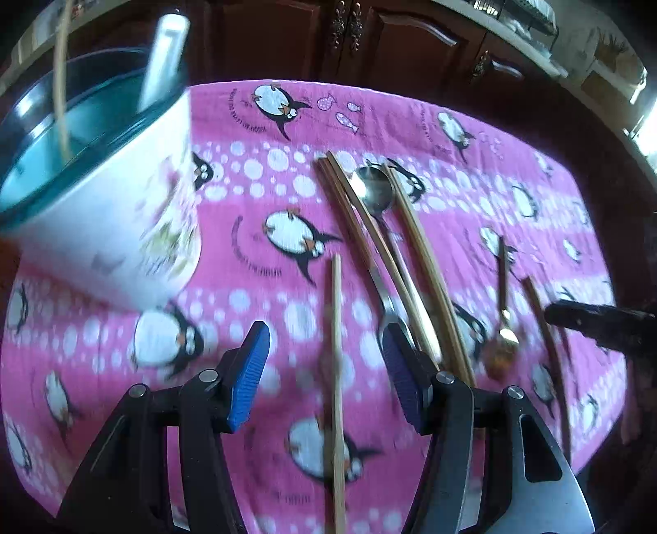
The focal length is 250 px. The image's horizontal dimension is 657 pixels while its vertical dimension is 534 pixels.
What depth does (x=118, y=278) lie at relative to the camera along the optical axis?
0.088m

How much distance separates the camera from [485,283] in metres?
0.179

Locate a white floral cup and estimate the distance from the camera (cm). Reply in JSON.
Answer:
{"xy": [110, 214], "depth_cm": 6.2}

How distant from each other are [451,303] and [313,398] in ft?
0.361

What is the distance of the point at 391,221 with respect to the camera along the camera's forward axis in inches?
7.53

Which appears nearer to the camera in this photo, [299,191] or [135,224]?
[135,224]

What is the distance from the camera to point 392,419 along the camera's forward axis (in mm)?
122

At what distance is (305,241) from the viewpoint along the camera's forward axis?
6.71 inches

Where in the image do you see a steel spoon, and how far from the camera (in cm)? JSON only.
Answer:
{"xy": [373, 189], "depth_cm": 19.2}

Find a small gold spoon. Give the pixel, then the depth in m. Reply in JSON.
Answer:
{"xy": [505, 324], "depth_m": 0.162}

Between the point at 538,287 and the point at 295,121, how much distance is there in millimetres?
286

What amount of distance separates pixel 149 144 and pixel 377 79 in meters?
0.713

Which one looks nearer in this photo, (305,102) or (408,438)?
(408,438)

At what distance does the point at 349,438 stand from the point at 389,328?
0.067m

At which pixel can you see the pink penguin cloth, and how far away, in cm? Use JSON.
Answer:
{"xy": [255, 263], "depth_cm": 15.8}

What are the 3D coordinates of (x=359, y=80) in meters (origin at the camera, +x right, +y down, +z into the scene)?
(0.093, -0.513, 0.548)

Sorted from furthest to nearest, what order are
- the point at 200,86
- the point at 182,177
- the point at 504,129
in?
the point at 504,129, the point at 200,86, the point at 182,177

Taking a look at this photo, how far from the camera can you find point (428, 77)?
53.3cm

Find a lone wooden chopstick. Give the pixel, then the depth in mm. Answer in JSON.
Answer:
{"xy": [337, 390], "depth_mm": 128}

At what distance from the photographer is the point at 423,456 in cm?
11.1

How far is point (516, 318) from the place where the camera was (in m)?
0.166

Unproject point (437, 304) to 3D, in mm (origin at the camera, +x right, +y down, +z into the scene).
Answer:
(76, 24, 160)
